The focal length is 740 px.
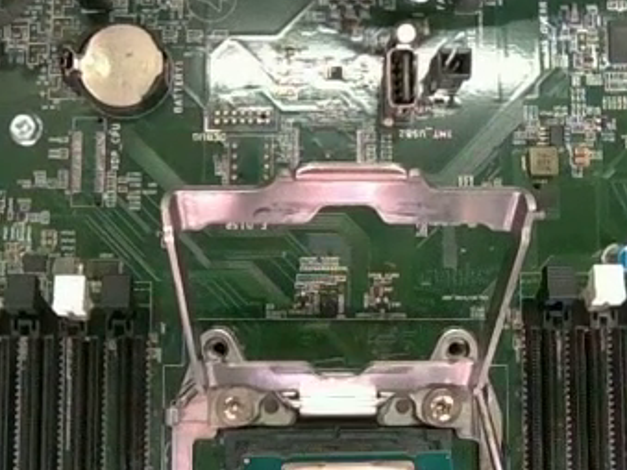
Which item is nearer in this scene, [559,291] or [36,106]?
[559,291]

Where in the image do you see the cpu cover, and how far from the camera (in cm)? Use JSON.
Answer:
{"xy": [276, 206], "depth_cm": 11.8}

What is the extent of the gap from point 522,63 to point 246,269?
83 millimetres

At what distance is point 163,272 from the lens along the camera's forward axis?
172 mm

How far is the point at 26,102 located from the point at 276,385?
90 millimetres

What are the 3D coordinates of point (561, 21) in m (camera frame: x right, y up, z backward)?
(0.060, 0.052, -0.180)

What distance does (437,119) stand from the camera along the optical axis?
177 mm

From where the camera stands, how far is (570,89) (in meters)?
0.178

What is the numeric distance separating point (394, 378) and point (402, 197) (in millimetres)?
62

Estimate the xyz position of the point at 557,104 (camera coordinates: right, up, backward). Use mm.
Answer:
(59, 31, -178)

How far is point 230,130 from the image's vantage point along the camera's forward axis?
0.577 feet

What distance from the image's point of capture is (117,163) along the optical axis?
17.4cm

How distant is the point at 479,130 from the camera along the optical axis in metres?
0.177

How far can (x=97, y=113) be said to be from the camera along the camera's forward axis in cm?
17.6

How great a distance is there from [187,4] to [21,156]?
2.14 inches

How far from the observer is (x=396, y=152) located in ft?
0.577

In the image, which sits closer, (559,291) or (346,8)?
(559,291)
